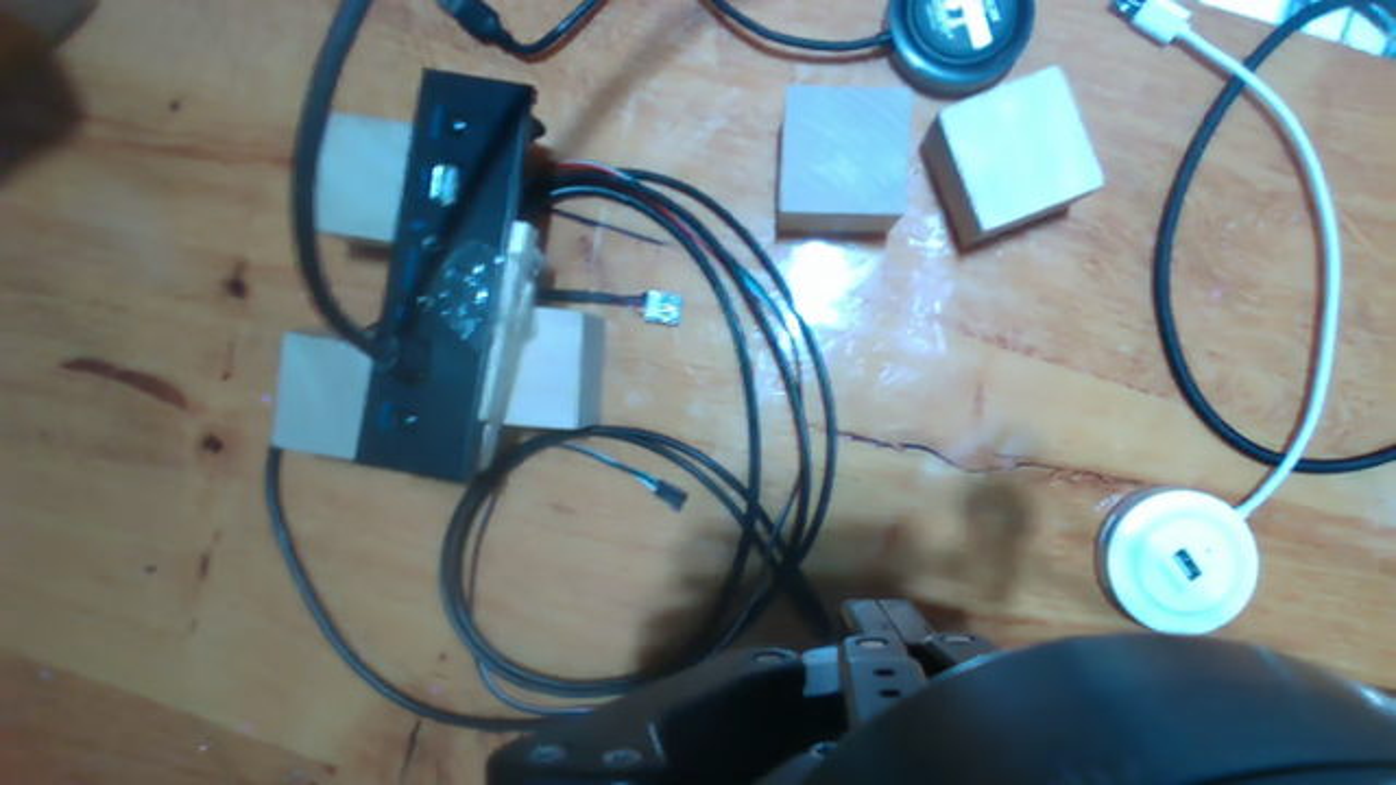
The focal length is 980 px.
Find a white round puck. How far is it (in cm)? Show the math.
Location: (1174, 546)
Endpoints: (1098, 561), (1257, 561)
Size in the image = 1257 - 1098 = 159 px
Physical size ~ 6.2 cm
Distance = focal length * physical size / size in the image = 980 * 6.2 / 159 = 38.2 cm
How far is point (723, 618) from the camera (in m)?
0.435
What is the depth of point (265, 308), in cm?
44.9
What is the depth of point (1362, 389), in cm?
41.7
